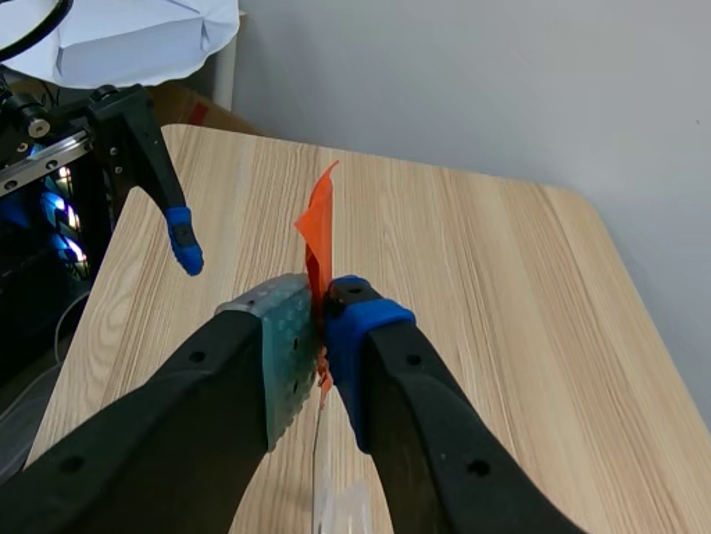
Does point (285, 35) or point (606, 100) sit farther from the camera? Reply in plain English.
point (285, 35)
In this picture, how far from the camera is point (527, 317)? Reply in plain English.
57.8 cm from the camera.
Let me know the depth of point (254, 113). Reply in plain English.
Estimated at 105.5 cm.
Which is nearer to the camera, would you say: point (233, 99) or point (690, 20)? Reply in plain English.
Should be point (690, 20).
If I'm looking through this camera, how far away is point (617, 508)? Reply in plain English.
It's 44.2 cm away.
